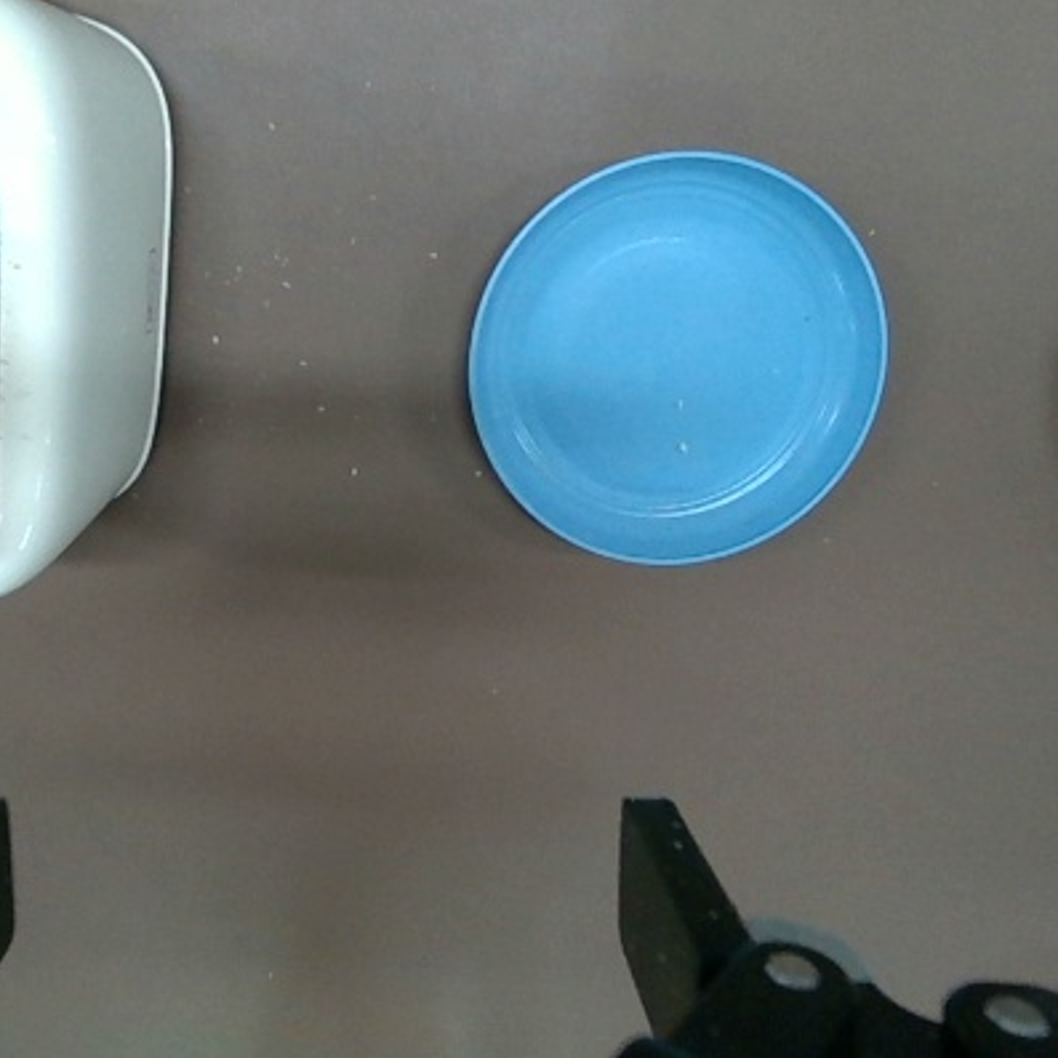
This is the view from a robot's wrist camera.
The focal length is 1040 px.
Is the width of the blue plate at column 680, row 353 greater than 40 cm?
1) Yes
2) No
=> 2
Which way across the photo must the white toaster at column 81, row 233 be dragged so that it reaches the blue plate at column 680, row 353? Select right or left.
1) right
2) left
=> 1
